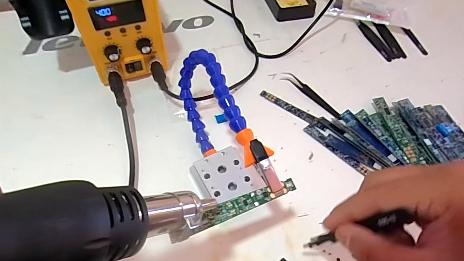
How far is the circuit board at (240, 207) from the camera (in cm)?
22.8
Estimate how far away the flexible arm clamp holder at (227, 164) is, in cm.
31.5
